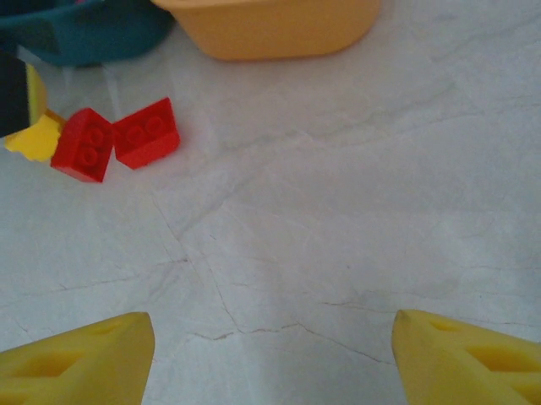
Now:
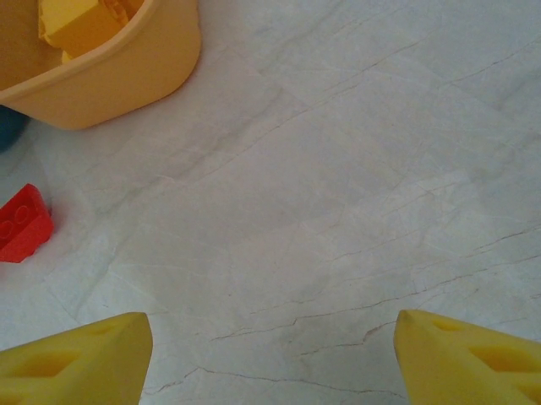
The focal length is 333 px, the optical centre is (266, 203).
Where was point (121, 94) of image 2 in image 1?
[290, 38]
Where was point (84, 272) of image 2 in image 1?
[197, 198]
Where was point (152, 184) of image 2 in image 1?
[288, 136]
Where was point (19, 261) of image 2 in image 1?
[133, 168]
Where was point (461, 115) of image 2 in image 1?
out of view
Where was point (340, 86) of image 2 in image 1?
[520, 100]
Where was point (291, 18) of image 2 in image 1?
[482, 14]
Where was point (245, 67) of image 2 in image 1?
[417, 50]
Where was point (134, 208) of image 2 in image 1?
[264, 154]
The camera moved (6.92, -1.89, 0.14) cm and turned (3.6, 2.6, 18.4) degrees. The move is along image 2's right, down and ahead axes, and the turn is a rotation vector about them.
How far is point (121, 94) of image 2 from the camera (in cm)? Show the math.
Same point in image 1: (290, 38)
Lens distortion: small
With the camera's turn undone = (290, 38) rotated by (-3.6, -2.6, -18.4) degrees = (226, 66)
Parallax in x = 226 - 121 = 105 px
Pixels from centre = 226 - 266 = -40 px
Depth = (focal length * move right - pixels from centre * move ahead) / parallax = (333 * 6.92 - (-40) * 0.14) / 105 = (2304.36 - (-5.6)) / 105 = 2309.96 / 105 = 22.0 cm
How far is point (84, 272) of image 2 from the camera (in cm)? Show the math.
Same point in image 1: (197, 198)
Lens distortion: small
With the camera's turn undone = (197, 198) rotated by (-3.6, -2.6, -18.4) degrees = (186, 243)
Parallax in x = 186 - 84 = 102 px
Pixels from centre = 186 - 266 = -80 px
Depth = (focal length * move right - pixels from centre * move ahead) / parallax = (333 * 6.92 - (-80) * 0.14) / 102 = (2304.36 - (-11.2)) / 102 = 2315.56 / 102 = 22.7 cm
